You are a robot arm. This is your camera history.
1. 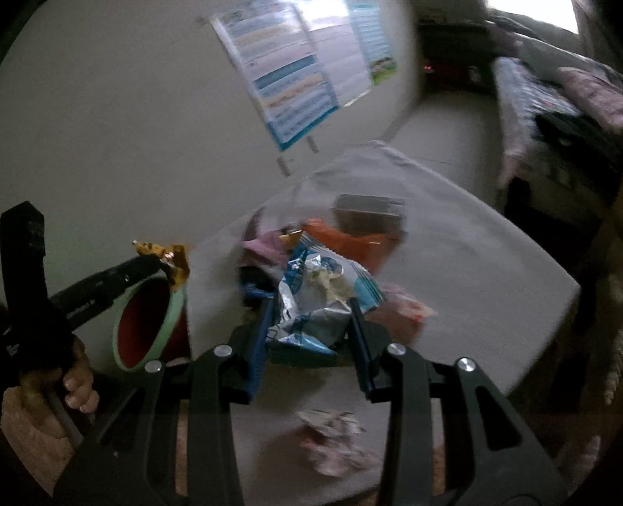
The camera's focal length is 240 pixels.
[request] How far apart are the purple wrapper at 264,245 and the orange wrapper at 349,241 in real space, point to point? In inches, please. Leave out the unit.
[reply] 4.5
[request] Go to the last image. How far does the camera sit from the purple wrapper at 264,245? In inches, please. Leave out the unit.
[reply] 12.6
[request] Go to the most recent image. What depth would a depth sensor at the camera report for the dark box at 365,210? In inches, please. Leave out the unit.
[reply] 12.7
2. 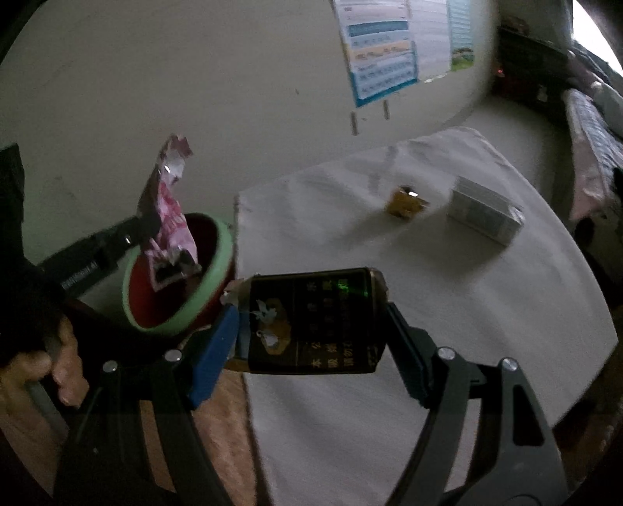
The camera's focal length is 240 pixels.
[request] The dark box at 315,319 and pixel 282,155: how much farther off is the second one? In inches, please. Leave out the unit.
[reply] 20.1
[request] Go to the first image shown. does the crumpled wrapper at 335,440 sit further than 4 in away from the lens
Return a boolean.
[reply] True
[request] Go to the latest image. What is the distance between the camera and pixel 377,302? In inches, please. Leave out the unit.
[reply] 4.0
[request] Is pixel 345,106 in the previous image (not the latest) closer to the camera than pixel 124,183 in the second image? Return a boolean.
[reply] False
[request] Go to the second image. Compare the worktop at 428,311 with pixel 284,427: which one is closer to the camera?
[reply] pixel 284,427
